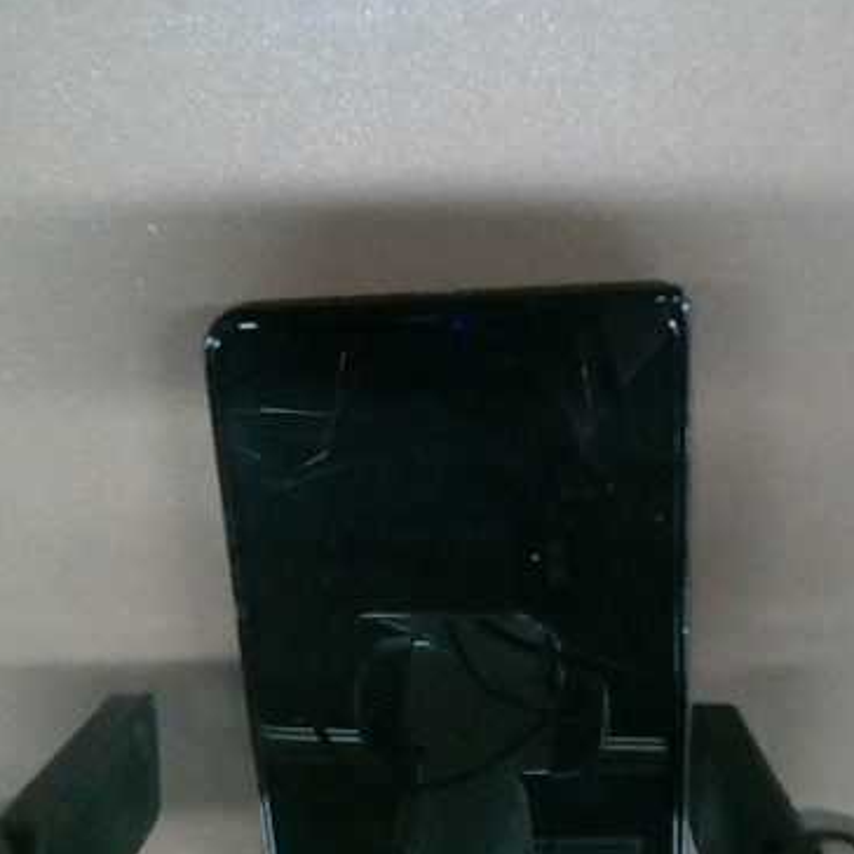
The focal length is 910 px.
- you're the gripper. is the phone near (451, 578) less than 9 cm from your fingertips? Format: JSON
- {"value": true}
